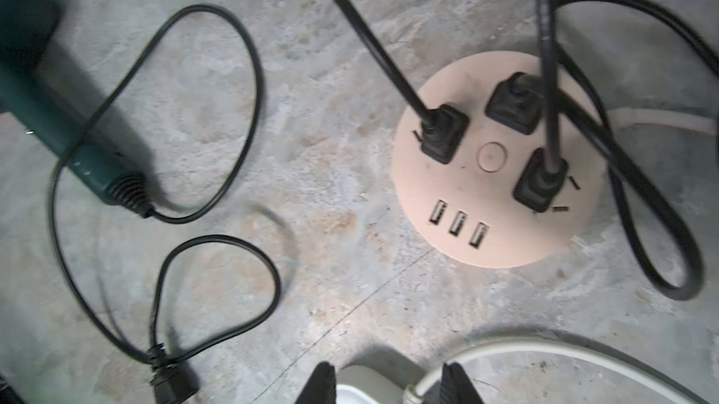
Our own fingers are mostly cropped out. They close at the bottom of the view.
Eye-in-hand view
> In the wrist view, how should the gripper be shifted to sit in line with the round peach hub at (496, 159)? Answer in centimetres. Format: JSON Count right and up as positive.
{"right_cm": 5.8, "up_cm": 1.9}
> Compute the depth of the round peach hub at (496, 159) in camera coordinates. Answer in centimetres. Format: JSON
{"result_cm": 18.1}
